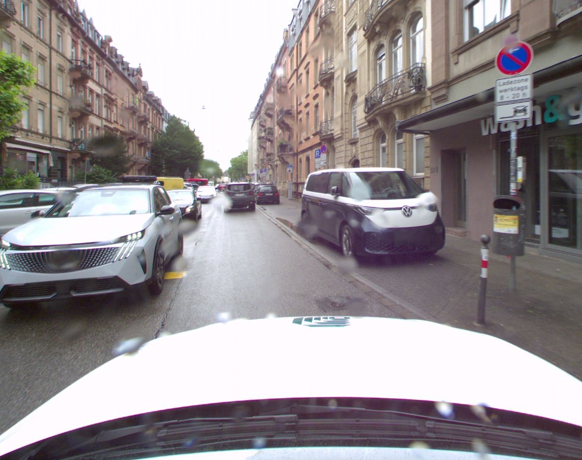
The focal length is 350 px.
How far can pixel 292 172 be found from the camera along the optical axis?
3156 centimetres

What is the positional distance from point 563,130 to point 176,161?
201 ft

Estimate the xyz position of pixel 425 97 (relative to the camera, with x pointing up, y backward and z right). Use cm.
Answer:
(413, -1046, 428)

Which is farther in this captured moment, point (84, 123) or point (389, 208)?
point (84, 123)

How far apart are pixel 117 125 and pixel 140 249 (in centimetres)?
4795

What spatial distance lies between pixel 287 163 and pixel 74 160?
19.9m

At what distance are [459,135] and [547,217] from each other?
9.31ft

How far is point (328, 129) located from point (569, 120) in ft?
50.1

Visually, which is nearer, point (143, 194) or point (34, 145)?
point (143, 194)

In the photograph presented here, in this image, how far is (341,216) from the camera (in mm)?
7194

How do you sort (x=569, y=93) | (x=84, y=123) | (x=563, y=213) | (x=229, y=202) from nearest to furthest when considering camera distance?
(x=569, y=93) → (x=563, y=213) → (x=229, y=202) → (x=84, y=123)

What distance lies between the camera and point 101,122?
4009 cm

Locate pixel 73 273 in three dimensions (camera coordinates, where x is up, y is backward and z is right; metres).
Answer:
(-0.48, -4.48, -2.55)

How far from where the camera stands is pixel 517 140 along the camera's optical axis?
767 cm

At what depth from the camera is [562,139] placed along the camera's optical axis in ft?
19.6

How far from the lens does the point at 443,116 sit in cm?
787

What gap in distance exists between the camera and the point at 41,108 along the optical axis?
28.0 m

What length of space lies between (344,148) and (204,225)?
8.47 meters

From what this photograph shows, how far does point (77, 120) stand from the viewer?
33.8m

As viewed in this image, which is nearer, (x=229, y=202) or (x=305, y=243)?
(x=305, y=243)

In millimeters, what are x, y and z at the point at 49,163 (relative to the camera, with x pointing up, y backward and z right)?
(5347, -28994, -18988)

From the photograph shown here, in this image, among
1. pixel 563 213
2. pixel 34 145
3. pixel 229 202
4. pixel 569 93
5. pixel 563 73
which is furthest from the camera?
pixel 34 145

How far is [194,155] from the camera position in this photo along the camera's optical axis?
207ft
